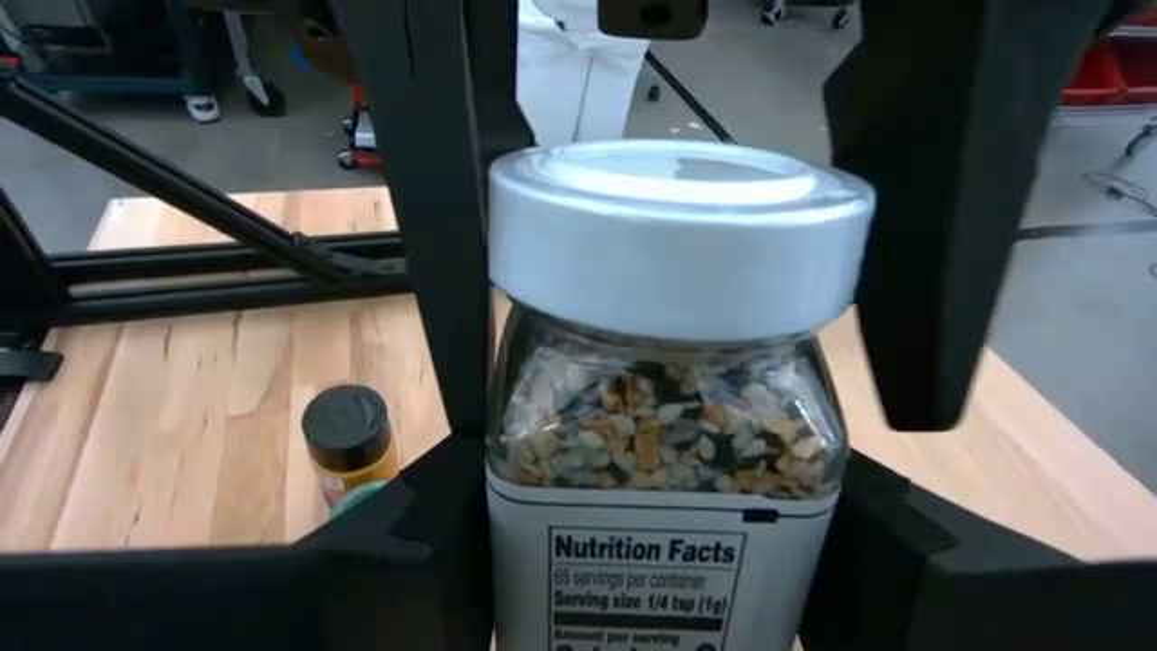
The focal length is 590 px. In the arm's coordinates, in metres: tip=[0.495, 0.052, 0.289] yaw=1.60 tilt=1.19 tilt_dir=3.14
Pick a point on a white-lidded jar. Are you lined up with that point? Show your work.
White-lidded jar: at (673, 407)
Spot straight below the gripper: (638, 429)
Offset right in the picture ≈ -0.004 m
Offset up in the picture ≈ -0.027 m (measured in the arm's xy plane; from this camera angle, the point appears above the landing spot)
Picture right, in the arm's axes = (cos(yaw), sin(yaw)) = (cos(1.60), sin(1.60)) = (-0.029, 1.000)
Picture up, in the arm's axes = (-sin(yaw), cos(yaw)) = (-1.000, -0.029)
Move = offset right × picture right + offset up × picture up = -0.004 × (-0.029, 1.000) + (-0.027) × (-1.000, -0.029) = (0.027, -0.003) m
New position = tip + move = (0.495, 0.052) + (0.027, -0.003) = (0.522, 0.049) m
Length of the move = √(0.027² + (-0.003)²) = 0.027 m
Lined up (within 0.02 m)? 0.027 ≥ 0.02, so no
